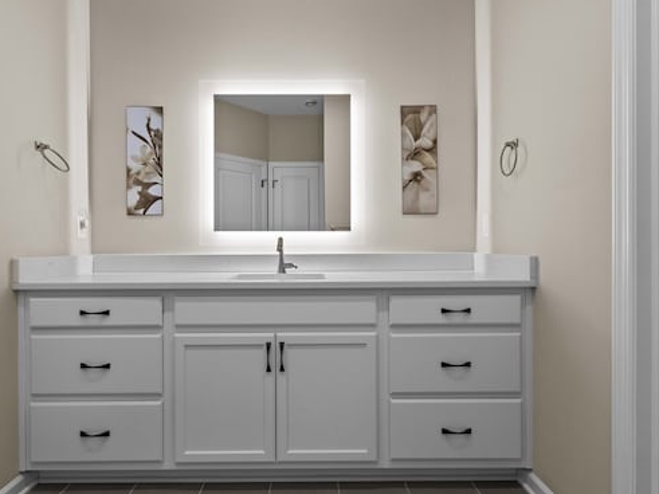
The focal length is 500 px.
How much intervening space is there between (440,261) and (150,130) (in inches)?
62.3

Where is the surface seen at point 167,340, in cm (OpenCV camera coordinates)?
(-63, 36, 190)

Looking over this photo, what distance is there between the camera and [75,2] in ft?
7.81

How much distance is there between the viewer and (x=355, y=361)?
194 centimetres

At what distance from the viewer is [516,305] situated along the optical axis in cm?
197

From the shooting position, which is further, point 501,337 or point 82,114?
point 82,114

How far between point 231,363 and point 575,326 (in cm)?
123

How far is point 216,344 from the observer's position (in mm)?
1904

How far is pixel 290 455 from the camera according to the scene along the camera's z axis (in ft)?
6.26

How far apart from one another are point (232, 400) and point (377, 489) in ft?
2.18

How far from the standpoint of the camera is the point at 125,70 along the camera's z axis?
2452 mm

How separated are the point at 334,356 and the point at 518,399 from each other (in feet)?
2.40

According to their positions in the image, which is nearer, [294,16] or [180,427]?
[180,427]

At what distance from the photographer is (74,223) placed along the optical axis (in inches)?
92.3

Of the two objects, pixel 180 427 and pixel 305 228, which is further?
pixel 305 228

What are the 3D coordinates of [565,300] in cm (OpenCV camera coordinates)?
(81, 18, 175)

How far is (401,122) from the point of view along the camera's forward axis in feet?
8.33

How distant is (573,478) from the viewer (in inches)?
66.5

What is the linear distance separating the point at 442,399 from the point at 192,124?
1.74 metres

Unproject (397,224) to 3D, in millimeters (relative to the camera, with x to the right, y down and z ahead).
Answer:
(347, -113, 2564)

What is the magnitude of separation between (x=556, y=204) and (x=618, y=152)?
376 mm
